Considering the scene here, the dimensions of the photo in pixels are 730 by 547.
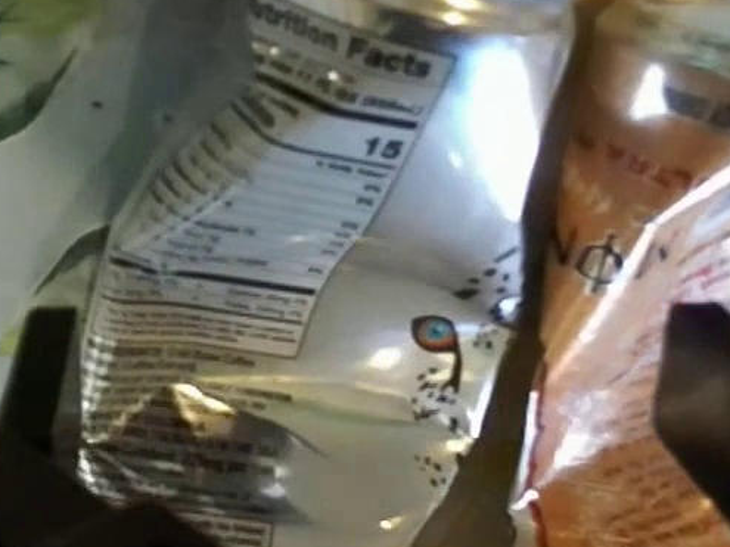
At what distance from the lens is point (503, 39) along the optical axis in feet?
0.578

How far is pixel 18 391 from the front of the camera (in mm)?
127

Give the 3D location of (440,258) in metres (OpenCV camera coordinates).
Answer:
(0.013, -0.003, 0.202)

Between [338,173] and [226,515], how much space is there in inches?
3.03

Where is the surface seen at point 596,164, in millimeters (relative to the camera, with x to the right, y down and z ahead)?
(42, -21, 211)

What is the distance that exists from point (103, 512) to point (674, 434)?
9.6cm

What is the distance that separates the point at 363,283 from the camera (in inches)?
8.01

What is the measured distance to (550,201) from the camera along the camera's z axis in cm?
22.4

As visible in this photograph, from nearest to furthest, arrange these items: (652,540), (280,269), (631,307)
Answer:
(280,269) < (631,307) < (652,540)

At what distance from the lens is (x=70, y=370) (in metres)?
0.137

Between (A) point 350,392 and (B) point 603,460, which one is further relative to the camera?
(B) point 603,460

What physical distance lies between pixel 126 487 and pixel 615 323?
10.1cm

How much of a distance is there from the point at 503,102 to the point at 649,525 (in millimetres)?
110

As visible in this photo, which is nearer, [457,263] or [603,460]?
[457,263]

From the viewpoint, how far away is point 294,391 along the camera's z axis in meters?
0.213

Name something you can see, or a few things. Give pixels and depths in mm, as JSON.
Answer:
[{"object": "silver can", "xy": [328, 248], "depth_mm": 196}, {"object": "copper can", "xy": [685, 226], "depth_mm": 213}]

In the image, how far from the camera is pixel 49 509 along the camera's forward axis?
103 mm

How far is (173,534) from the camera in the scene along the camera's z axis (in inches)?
3.73
